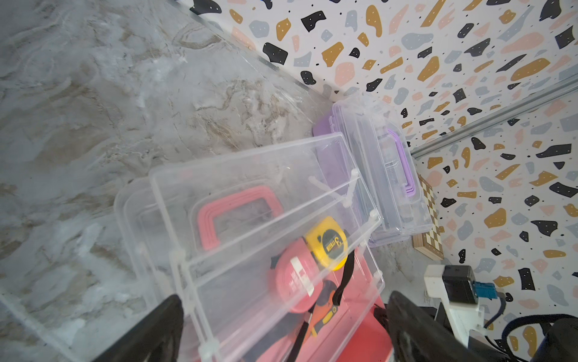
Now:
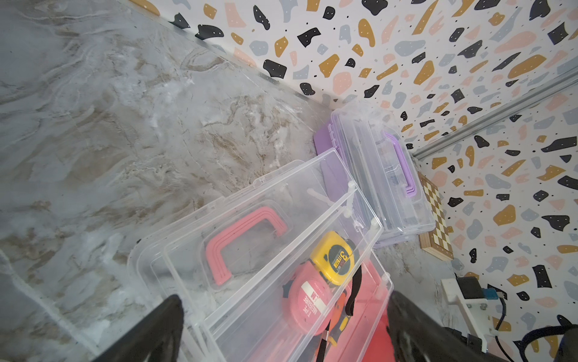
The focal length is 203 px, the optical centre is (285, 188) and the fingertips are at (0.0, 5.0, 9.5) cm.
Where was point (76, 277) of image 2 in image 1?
[46, 272]
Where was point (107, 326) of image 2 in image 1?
[82, 326]
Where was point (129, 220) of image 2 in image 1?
[110, 209]
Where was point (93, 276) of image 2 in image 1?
[66, 271]
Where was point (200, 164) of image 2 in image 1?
[191, 151]
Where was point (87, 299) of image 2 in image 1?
[58, 296]
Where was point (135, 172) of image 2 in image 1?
[118, 156]
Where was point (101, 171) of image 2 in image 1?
[78, 153]
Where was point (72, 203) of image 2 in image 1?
[43, 188]
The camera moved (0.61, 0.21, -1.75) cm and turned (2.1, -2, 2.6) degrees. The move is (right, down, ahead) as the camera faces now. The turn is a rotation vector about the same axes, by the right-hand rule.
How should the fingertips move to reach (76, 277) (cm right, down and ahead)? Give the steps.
Match in image 1: (46, 272)
Lens distortion: small, but non-square pixels can throw off triangulation
Depth ~ 19.7 cm
Right of the camera ~ -20.4 cm
Down from the camera ~ 8.1 cm
Offset = (right, down, depth) - fingertips = (-20.4, 8.1, 19.7) - (0.0, 5.0, 9.5) = (-20.4, 3.1, 10.2) cm
Would closing now pinch that exact spot? no
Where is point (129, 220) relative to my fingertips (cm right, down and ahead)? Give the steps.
Match in image 1: (110, 209)
Lens distortion: small
Corrected for the turn = (110, 209) rotated by (-2.1, 2, -2.6) degrees = (122, 223)
Disparity in x = 122 - 129 = -7 px, too small to triangulate
Depth ~ 23.5 cm
Right of the camera ~ -18.1 cm
Down from the camera ~ 3.4 cm
Offset = (right, down, depth) - fingertips = (-18.1, 3.4, 23.5) - (0.0, 5.0, 9.5) = (-18.1, -1.6, 14.0) cm
Would closing now pinch that exact spot? no
